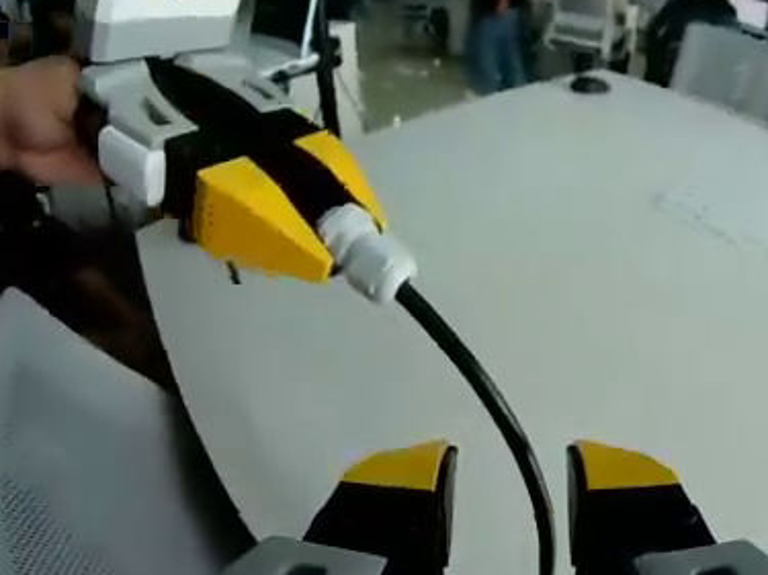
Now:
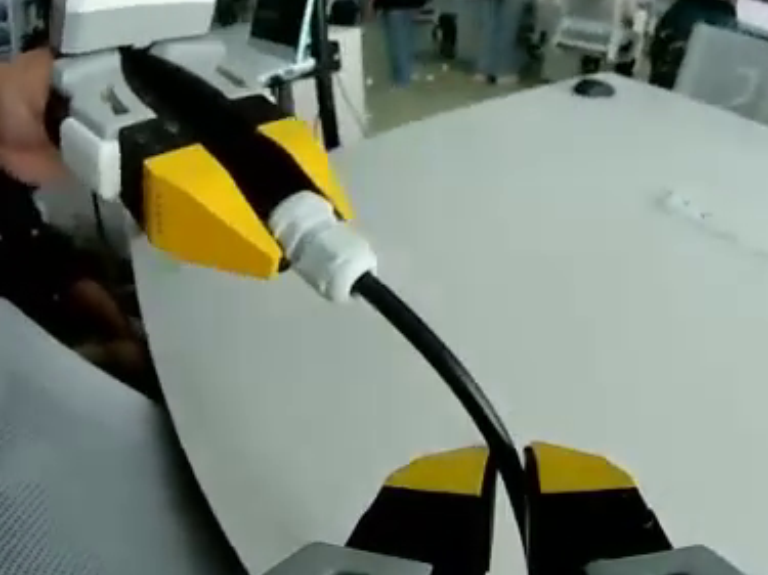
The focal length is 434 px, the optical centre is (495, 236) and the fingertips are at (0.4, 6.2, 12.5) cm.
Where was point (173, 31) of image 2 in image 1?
[198, 43]
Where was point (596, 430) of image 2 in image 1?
[606, 421]
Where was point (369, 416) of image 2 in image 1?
[385, 405]
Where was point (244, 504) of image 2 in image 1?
[261, 488]
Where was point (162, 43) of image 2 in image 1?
[187, 54]
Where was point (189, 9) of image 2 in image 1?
[214, 22]
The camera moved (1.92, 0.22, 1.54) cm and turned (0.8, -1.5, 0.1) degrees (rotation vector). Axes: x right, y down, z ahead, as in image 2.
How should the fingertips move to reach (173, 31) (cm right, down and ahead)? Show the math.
Same point in image 1: (198, 43)
Lens distortion: too large to triangulate
Depth by eye ~ 13.5 cm
Right of the camera ~ -14.2 cm
Down from the camera ~ -9.0 cm
From the fingertips = (right, down, depth) - fingertips = (-14.2, -9.0, 13.5) - (0.4, 6.2, 12.5) = (-14.6, -15.2, 1.0) cm
If I closed now, would that point be between the fingertips? no
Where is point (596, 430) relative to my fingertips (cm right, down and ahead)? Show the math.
Same point in image 1: (606, 421)
Lens distortion: noticeable, but triangulation still works here
Corrected for the turn = (606, 421) rotated by (-0.8, 1.5, -0.1) degrees = (619, 429)
Disparity in x = 619 - 596 = 23 px
Pixels from centre = 619 - 495 = 124 px
Depth = (focal length * move right - pixels from centre * move ahead) / disparity = (434 * 1.92 - 124 * 1.54) / 23 = (833.28 - 190.96) / 23 = 642.32 / 23 = 27.9 cm
Right of the camera ~ 7.2 cm
Down from the camera ~ 13.7 cm
From the fingertips = (right, down, depth) - fingertips = (7.2, 13.7, 27.9) - (0.4, 6.2, 12.5) = (6.8, 7.5, 15.4) cm
If I closed now, would that point be between the fingertips? no
